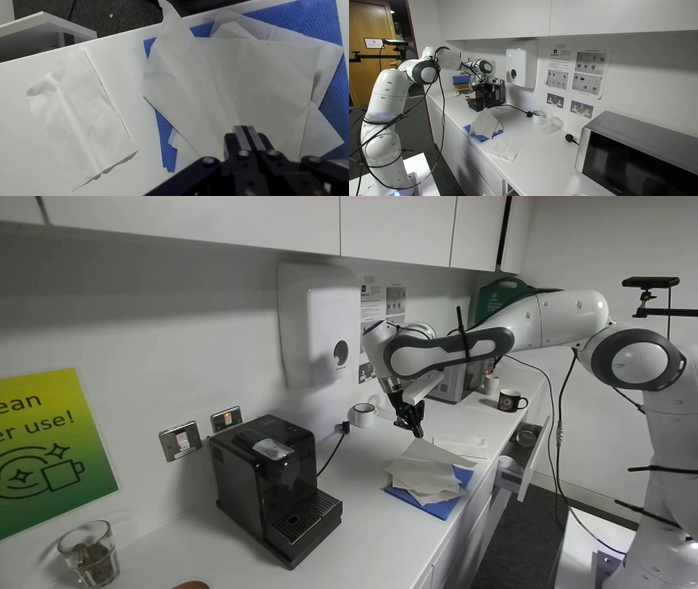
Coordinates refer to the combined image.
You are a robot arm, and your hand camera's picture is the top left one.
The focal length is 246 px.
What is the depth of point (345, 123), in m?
0.28
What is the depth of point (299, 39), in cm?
28.9
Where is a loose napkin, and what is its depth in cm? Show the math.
Position in the image: (81, 120)
Edge pixels: (51, 70), (106, 173)
Span in pixels = √((106 − 51)² + (173 − 70)²) = 117 px
Physical span ≈ 20.1 cm
Depth = focal length × physical span / span in pixels = 246 × 20.1 / 117 = 42.3 cm
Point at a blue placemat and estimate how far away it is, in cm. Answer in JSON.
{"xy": [339, 113], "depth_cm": 28.2}
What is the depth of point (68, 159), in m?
0.42
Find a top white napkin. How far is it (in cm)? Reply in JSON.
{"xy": [214, 88], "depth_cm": 31.9}
